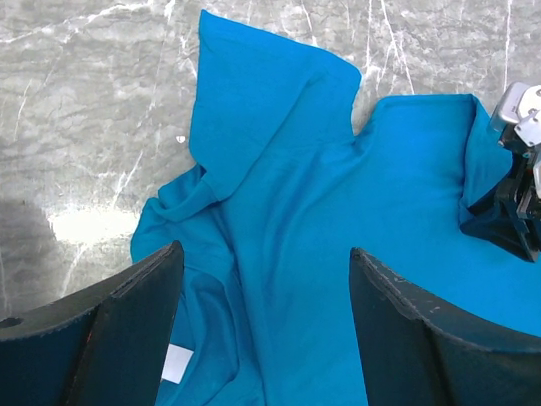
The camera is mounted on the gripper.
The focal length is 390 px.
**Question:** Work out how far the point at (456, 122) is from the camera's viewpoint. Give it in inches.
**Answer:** ~17 inches

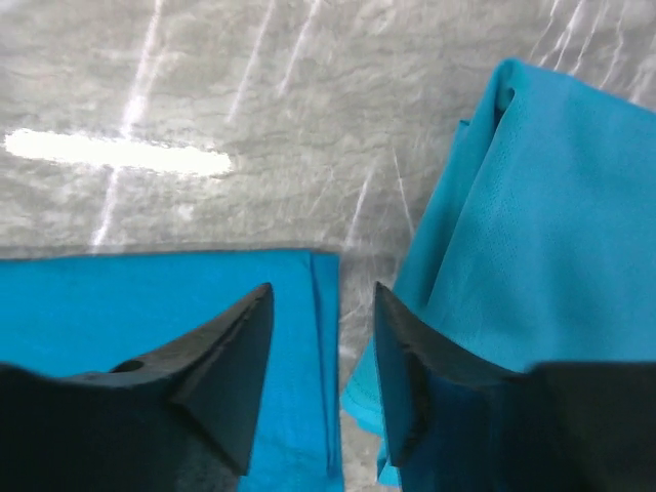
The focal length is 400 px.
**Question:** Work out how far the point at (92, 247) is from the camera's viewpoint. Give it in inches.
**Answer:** ~8 inches

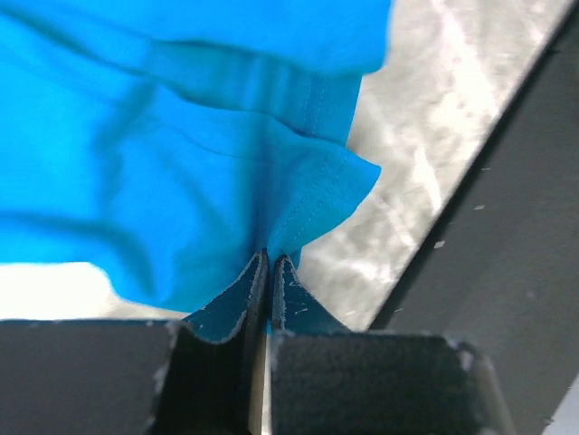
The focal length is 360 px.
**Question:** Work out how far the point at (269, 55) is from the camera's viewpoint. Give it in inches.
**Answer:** ~6 inches

